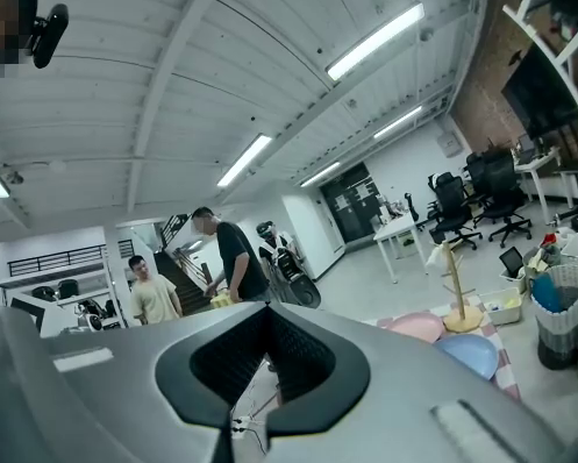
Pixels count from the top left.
[request] I want the one farther from the camera, the pink plate @ (416, 327) or pixel (292, 284).
[reply] That's pixel (292, 284).
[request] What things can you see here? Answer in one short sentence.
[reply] I can see two people, office chairs, desks, a staircase, a wooden stand, a blue plate, a pink plate, a bin and ceiling lights.
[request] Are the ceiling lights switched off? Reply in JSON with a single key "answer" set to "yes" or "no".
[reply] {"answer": "no"}
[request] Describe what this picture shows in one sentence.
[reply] It is a wide-angle view over a grey gripper into a bright indoor workspace, with two people near a staircase on the left and desks and black chairs on the right.
